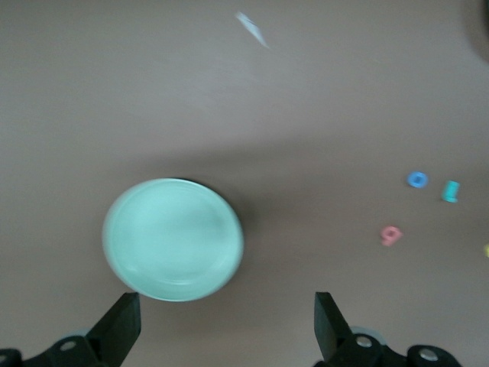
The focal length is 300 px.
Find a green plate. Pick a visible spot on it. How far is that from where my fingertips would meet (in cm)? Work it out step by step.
Where the fingertips would meet: at (228, 298), depth: about 16.4 cm
Green plate: at (173, 233), depth: about 45.8 cm
Forward = object depth - fingertip depth = 45.8 - 16.4 = 29.4 cm
Right of the fingertips: about -10.3 cm
Down from the fingertips: about 1.0 cm
Distance = sqrt(forward^2 + right^2 + down^2) = sqrt(29.4^2 + (-10.3)^2 + 1.0^2) = 31.2 cm
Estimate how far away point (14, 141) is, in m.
0.417
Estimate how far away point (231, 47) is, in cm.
40.3
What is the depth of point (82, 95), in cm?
40.7
